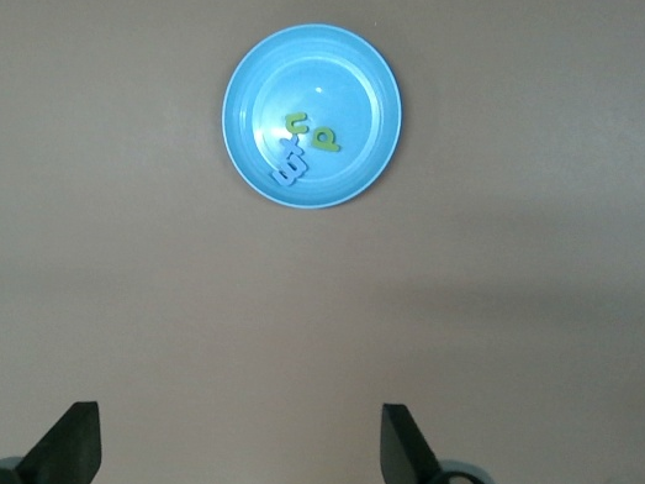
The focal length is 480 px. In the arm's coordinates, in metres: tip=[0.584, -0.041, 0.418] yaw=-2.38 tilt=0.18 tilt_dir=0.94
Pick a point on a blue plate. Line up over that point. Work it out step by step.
Blue plate: pixel (311, 105)
Going straight down, the gripper lands at: (322, 259)
Error right in the image ≈ -0.011 m
Error up in the image ≈ 0.179 m
Image right, in the arm's axes = (cos(yaw), sin(yaw)) = (cos(-2.38), sin(-2.38)) = (-0.724, -0.690)
Image up, in the arm's axes = (-sin(yaw), cos(yaw)) = (0.690, -0.724)
Move = error right · image right + error up · image up = -0.011 · (-0.724, -0.690) + 0.179 · (0.690, -0.724) = (0.131, -0.122) m
New position = tip + move = (0.584, -0.041) + (0.131, -0.122) = (0.715, -0.163) m
Distance to move = √(0.131² + (-0.122)²) = 0.179 m
Lined up before the move (within 0.02 m)? 0.179 ≥ 0.02, so no
